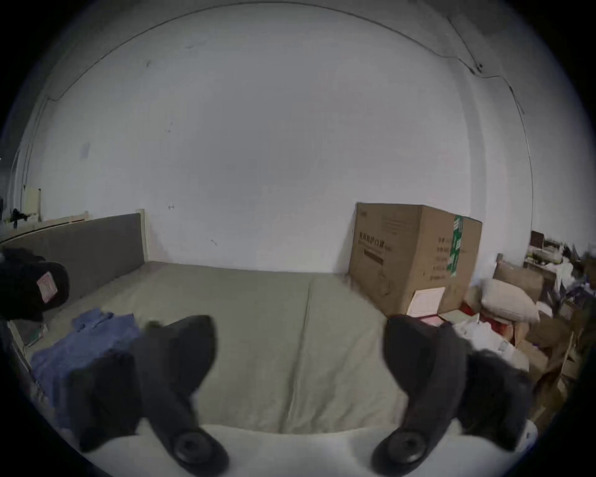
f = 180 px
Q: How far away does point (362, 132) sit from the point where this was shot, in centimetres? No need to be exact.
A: 102
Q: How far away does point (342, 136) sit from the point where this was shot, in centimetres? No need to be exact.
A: 101
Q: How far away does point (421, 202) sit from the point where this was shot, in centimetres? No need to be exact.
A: 117
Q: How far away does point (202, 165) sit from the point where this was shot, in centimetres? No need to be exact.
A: 96
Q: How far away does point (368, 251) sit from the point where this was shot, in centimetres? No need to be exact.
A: 94
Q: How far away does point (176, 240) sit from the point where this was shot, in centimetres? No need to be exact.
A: 103
